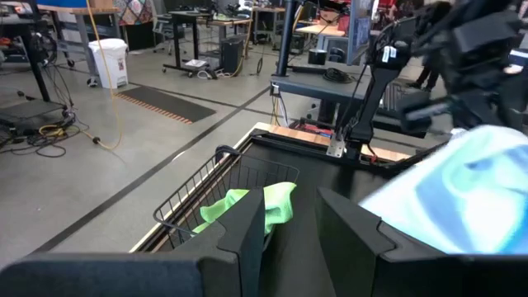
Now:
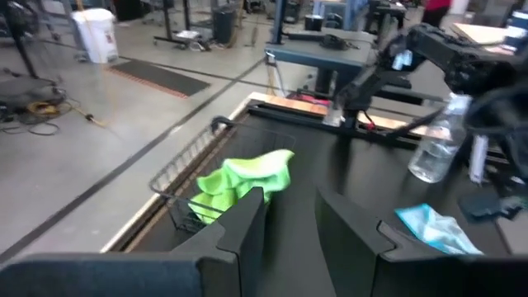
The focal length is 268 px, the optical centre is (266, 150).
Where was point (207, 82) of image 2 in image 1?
[213, 108]
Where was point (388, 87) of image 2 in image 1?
[390, 119]
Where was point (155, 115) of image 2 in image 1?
[160, 139]
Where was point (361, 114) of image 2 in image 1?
[364, 146]
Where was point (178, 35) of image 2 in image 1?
[187, 63]
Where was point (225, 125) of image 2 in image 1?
[229, 154]
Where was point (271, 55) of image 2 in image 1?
[276, 86]
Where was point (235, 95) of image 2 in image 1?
[239, 122]
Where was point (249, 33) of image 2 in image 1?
[255, 63]
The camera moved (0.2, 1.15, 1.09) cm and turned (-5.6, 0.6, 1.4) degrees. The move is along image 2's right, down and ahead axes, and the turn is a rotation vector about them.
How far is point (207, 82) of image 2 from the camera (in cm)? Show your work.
In image 1: (213, 108)
Lens distortion: small
Corrected for the turn = (213, 108) rotated by (5.6, -0.6, -1.4) degrees = (208, 82)
Disparity in x = 208 - 207 = 1 px, too small to triangulate
Estimated depth ≈ 340.2 cm
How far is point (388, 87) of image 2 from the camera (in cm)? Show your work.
In image 1: (390, 119)
Lens distortion: small
Corrected for the turn = (390, 119) rotated by (5.6, -0.6, -1.4) degrees = (388, 89)
Disparity in y = 89 - 87 = 2 px, too small to triangulate
Estimated depth ≈ 113.0 cm
